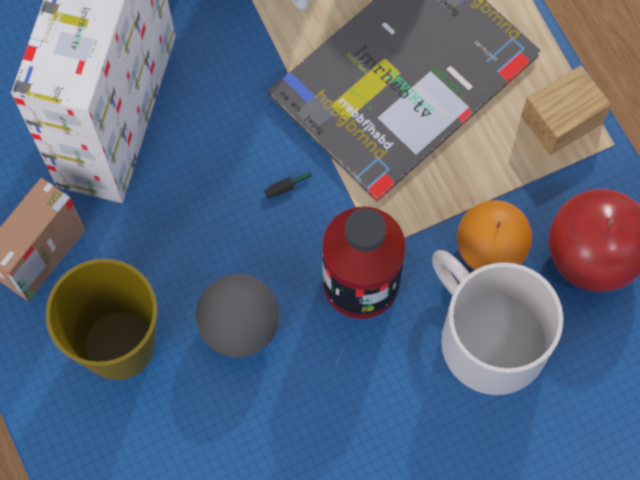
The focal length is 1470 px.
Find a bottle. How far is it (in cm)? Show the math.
Position in the image: (362, 262)
Opposite edges: (322, 262), (403, 262)
Apparent span = 403 - 322 = 81 px
Real span ≈ 6.2 cm
Depth = focal length · real span / apparent span = 1470 · 6.2 / 81 = 112.5 cm
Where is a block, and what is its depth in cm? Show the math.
Position in the image: (565, 110)
Opposite edges: (532, 130), (599, 89)
Apparent span = √((599 - 532)² + (130 - 89)²) = 79 px
Real span ≈ 6.6 cm
Depth = focal length · real span / apparent span = 1470 · 6.6 / 79 = 122.8 cm
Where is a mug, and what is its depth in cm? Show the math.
Position in the image: (497, 324)
Opposite edges: (494, 264), (509, 392)
Apparent span = √((509 - 494)² + (392 - 264)²) = 129 px
Real span ≈ 10.6 cm
Depth = focal length · real span / apparent span = 1470 · 10.6 / 129 = 120.8 cm
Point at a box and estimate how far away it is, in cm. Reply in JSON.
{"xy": [37, 238], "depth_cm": 114.5}
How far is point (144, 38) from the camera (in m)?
1.174
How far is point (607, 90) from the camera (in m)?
1.946
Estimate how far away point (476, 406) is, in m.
1.181
